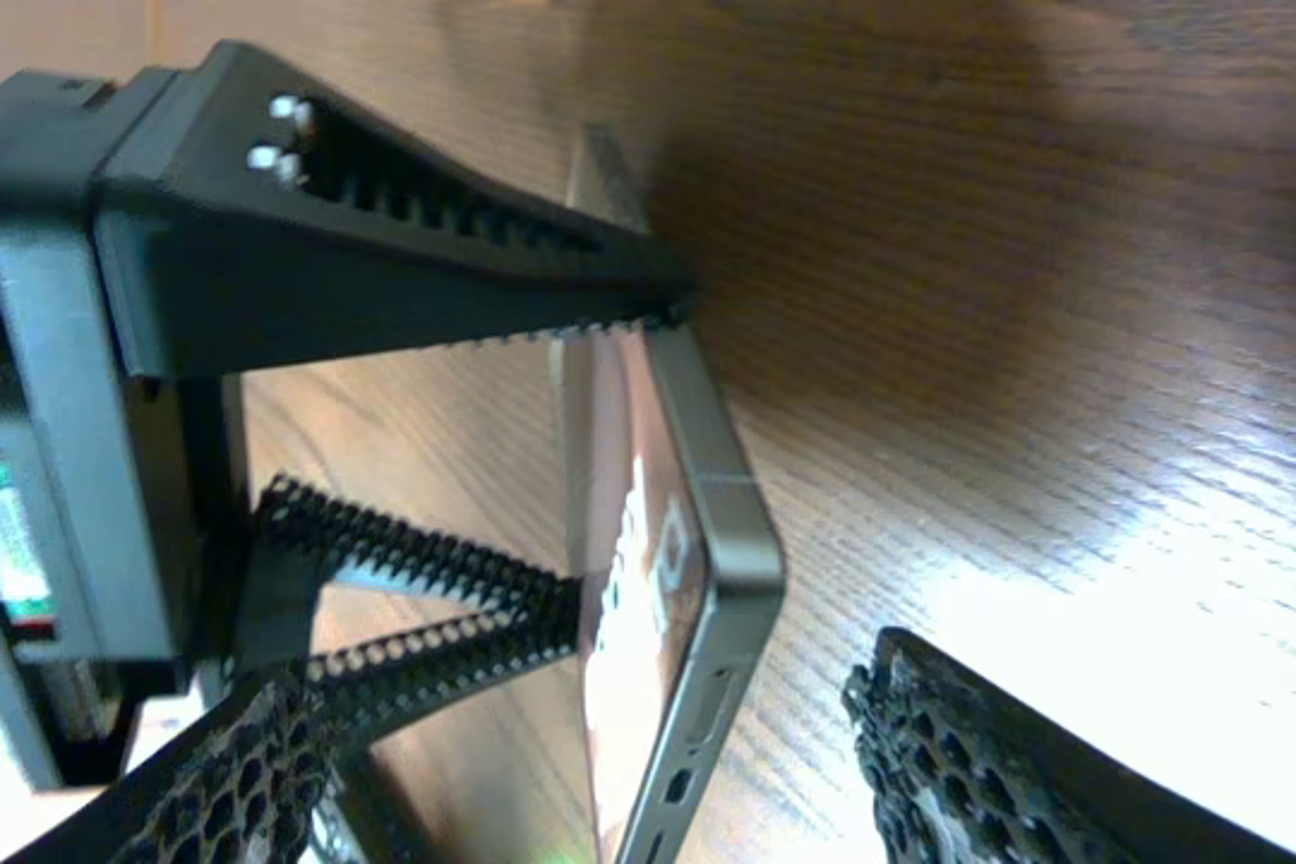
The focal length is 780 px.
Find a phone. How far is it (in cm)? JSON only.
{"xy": [675, 555], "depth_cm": 9.0}
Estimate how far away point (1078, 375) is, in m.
0.14
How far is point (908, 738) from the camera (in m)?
0.08
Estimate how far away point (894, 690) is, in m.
0.09
